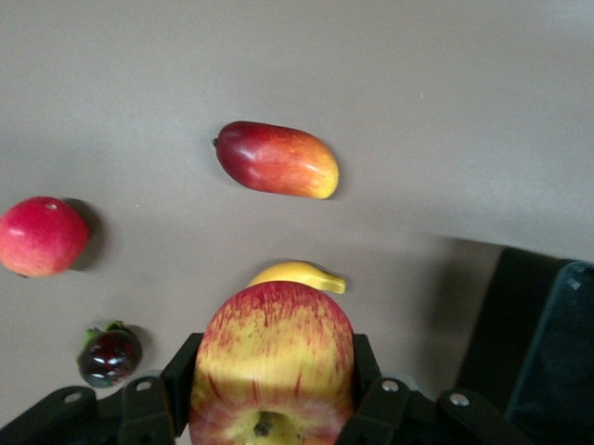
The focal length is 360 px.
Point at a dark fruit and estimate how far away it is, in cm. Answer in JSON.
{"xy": [109, 355], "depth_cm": 36.8}
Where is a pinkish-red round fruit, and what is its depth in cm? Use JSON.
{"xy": [38, 237], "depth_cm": 33.0}
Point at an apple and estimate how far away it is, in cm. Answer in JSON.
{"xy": [271, 357], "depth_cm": 12.0}
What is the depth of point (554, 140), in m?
0.364
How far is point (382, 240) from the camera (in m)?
0.386
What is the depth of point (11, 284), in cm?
40.7
